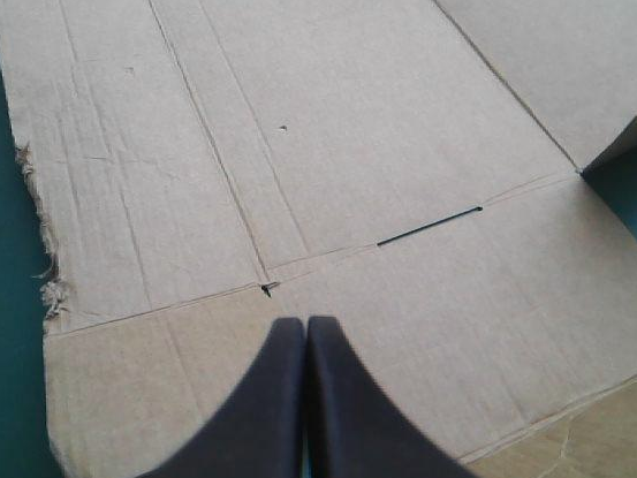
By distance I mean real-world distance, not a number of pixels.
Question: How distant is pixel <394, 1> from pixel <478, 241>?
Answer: Around 7.4 inches

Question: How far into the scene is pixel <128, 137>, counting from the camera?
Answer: Around 12.4 inches

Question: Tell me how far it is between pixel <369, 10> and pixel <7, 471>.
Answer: Around 12.8 inches

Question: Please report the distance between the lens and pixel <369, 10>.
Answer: Around 14.8 inches

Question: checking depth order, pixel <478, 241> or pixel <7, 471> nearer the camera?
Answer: Pixel <7, 471>

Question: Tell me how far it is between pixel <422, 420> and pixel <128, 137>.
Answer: Around 8.4 inches

